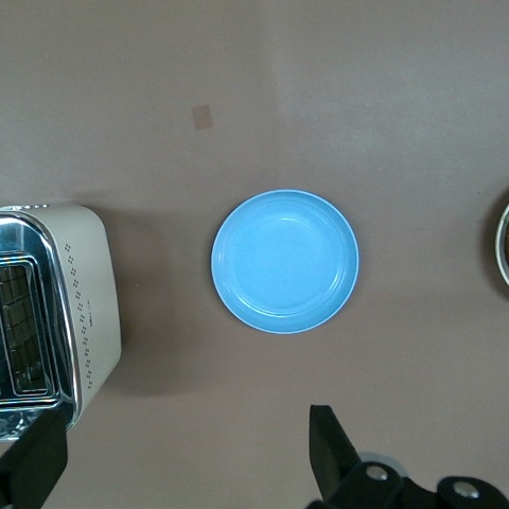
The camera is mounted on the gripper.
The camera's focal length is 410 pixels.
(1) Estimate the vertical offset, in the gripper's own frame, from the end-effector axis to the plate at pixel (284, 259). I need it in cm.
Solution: up by 2.6 cm
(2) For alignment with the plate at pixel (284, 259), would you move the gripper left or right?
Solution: right
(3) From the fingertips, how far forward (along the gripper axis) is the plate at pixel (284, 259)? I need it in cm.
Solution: ~40.9 cm
